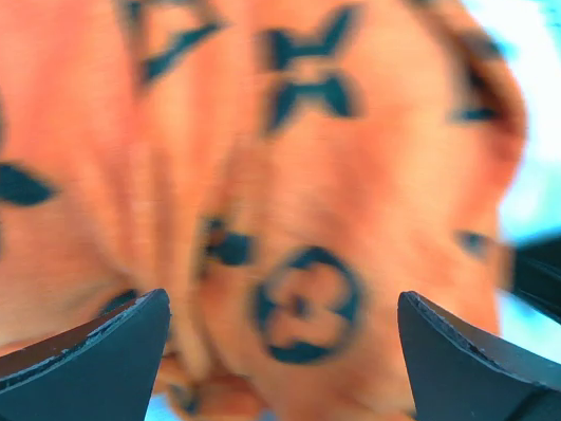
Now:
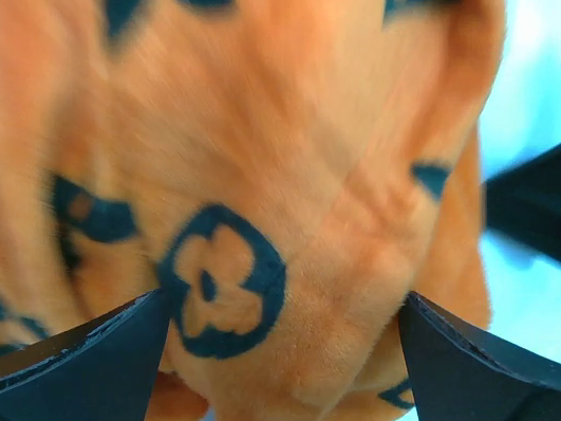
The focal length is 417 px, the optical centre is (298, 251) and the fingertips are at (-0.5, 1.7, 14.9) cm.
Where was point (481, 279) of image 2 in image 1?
[494, 320]
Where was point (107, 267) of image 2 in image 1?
[222, 284]
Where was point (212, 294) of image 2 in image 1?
[302, 313]
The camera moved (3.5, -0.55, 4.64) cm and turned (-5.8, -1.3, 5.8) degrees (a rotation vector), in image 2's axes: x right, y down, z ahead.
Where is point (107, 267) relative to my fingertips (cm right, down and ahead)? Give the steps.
In image 1: (222, 284)
Lens distortion: small
With the camera's turn undone = (222, 284) rotated by (5.8, 1.3, -5.8) degrees = (234, 249)
Disparity in x = 234 − 107 = 127 px
Pixels from centre = 234 − 298 = -64 px
Depth = (focal length × move right − pixels from centre × move ahead) ÷ disparity = (417 × 3.5 − (-64) × 4.64) ÷ 127 = (1459.5 − (-296.96)) ÷ 127 = 1756.46 ÷ 127 = 13.8 cm
Right of the camera = (x − centre x) × depth ÷ focal length = (107 − 298) × 13.8 ÷ 417 = -6.3 cm
Down from the camera = (y − centre y) × depth ÷ focal length = (267 − 251) × 13.8 ÷ 417 = 0.5 cm
From the fingertips = (right, down, depth) − fingertips = (-6.3, 0.5, 13.8) − (-0.5, 1.7, 14.9) = (-5.8, -1.2, -1.1) cm
Between the fingers? no
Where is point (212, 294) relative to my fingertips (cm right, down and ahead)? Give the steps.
In image 1: (302, 313)
Lens distortion: small
With the camera's turn undone = (302, 313) rotated by (5.8, 1.3, -5.8) degrees = (315, 269)
Disparity in x = 315 − 212 = 103 px
Pixels from centre = 315 − 298 = 17 px
Depth = (focal length × move right − pixels from centre × move ahead) ÷ disparity = (417 × 3.5 − 17 × 4.64) ÷ 103 = (1459.5 − 78.88) ÷ 103 = 1380.62 ÷ 103 = 13.4 cm
Right of the camera = (x − centre x) × depth ÷ focal length = (212 − 298) × 13.4 ÷ 417 = -2.8 cm
Down from the camera = (y − centre y) × depth ÷ focal length = (294 − 251) × 13.4 ÷ 417 = 1.4 cm
From the fingertips = (right, down, depth) − fingertips = (-2.8, 1.4, 13.4) − (-0.5, 1.7, 14.9) = (-2.3, -0.3, -1.5) cm
Between the fingers? maybe
